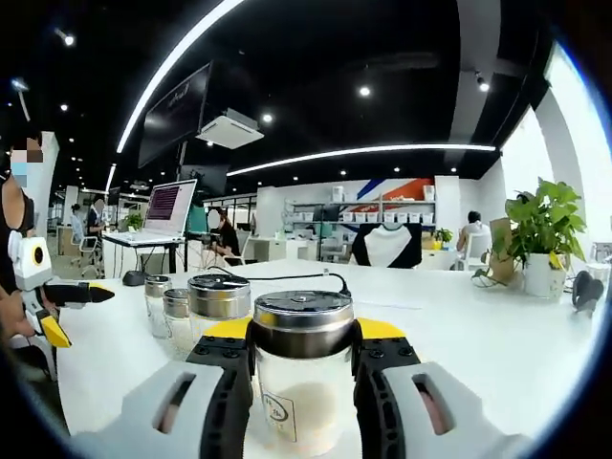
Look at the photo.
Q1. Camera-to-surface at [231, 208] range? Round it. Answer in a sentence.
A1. The z-distance from the camera to the surface at [231, 208] is 584 cm.

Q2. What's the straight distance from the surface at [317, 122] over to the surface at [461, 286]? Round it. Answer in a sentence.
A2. The real-world distance between the surface at [317, 122] and the surface at [461, 286] is approximately 363 cm.

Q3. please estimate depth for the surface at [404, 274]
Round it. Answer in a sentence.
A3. The estimated depth of the surface at [404, 274] from the camera is 79 cm.

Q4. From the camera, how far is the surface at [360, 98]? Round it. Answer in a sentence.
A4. The image puts the surface at [360, 98] at a depth of 256 cm.

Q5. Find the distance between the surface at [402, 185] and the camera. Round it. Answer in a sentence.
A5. From the viewpoint of this photo, the surface at [402, 185] is 482 cm away.

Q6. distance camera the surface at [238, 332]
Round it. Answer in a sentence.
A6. The estimated depth of the surface at [238, 332] from the camera is 8 cm.

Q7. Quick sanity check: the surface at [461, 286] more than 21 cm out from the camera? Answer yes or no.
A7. yes

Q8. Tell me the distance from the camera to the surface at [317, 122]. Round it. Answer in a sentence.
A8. Seen from the camera, the surface at [317, 122] lies at a depth of 340 cm.

